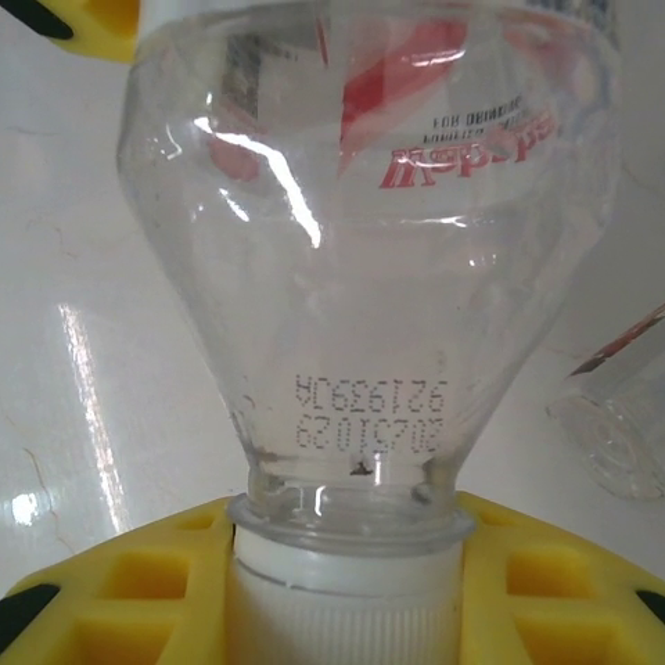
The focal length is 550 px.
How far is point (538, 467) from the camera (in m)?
0.269
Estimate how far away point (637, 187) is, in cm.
30.0
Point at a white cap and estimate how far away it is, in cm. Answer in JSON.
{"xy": [352, 610], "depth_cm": 4.4}
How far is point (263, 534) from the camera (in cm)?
6.5
